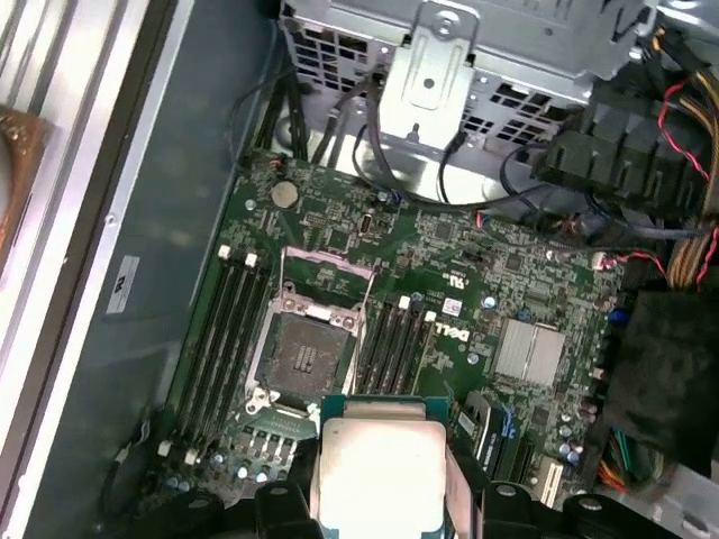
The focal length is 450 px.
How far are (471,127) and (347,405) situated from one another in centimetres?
26.5

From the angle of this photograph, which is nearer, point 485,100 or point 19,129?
point 485,100

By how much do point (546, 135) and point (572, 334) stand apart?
14.9 centimetres

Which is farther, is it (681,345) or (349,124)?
(349,124)

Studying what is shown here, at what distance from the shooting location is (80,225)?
0.186 meters

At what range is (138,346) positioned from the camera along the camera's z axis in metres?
0.264

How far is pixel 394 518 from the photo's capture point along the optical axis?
5.86 inches

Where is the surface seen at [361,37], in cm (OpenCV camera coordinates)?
(0.2, -14.2, 26.6)

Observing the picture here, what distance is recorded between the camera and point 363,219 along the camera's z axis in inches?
12.83

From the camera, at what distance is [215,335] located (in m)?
0.330

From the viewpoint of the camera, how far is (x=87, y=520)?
0.259m

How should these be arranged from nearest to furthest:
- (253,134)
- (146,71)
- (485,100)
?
(146,71)
(485,100)
(253,134)

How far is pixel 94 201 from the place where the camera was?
0.186m

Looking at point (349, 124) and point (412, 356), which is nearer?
point (412, 356)

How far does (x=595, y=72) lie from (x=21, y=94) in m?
0.419

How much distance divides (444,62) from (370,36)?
0.047 m

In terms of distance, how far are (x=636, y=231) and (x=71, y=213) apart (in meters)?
0.407

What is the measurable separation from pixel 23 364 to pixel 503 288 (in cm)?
38.4

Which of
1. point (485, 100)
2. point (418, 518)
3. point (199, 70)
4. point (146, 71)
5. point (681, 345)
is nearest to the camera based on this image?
point (418, 518)

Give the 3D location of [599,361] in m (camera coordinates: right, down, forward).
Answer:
(0.182, 0.065, 0.332)

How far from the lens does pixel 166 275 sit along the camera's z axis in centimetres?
27.4

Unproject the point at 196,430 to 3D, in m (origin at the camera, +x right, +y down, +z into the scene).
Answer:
(-0.119, 0.116, 0.328)

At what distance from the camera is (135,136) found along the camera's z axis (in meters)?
0.188
